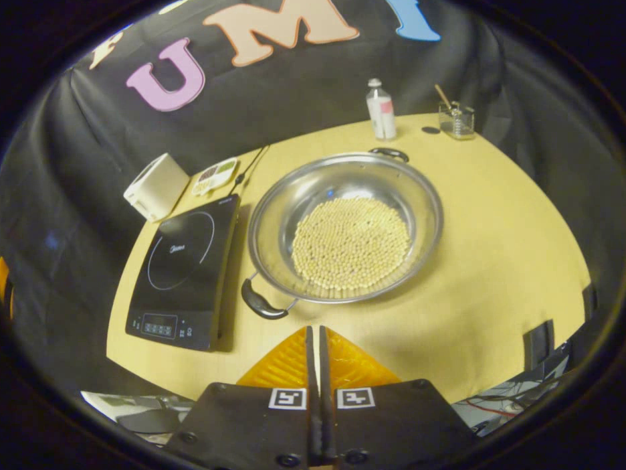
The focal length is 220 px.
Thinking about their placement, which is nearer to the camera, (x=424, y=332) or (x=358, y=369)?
(x=358, y=369)

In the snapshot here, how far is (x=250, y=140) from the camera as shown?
0.662m

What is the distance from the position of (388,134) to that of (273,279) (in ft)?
1.578

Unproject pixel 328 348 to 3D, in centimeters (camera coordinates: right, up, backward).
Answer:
(0.9, -7.2, -10.5)

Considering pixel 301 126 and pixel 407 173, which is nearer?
pixel 407 173

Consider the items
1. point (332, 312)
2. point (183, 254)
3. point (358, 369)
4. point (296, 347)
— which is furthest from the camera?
point (183, 254)

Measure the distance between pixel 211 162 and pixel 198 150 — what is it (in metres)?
0.079

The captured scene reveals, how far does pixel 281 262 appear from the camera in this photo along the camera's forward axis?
319mm

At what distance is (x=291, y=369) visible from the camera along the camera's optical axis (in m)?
0.086

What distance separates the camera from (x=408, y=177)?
29.8cm

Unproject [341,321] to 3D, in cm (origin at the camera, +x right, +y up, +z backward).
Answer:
(3.7, -12.8, -25.8)

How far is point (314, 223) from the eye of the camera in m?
0.362

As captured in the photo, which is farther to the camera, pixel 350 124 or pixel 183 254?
pixel 350 124

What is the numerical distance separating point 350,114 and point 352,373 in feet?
2.431

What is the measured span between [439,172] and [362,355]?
434mm

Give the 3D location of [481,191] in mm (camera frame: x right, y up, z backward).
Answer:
(331, 100, -318)

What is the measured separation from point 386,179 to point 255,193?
1.030 feet

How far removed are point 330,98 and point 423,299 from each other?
0.669m

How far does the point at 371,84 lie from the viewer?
0.379m

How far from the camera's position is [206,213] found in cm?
42.3

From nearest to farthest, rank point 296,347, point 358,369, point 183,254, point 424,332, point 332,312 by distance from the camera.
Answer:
point 358,369 < point 296,347 < point 424,332 < point 332,312 < point 183,254

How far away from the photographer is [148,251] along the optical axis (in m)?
0.409

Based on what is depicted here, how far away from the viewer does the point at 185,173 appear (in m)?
0.672
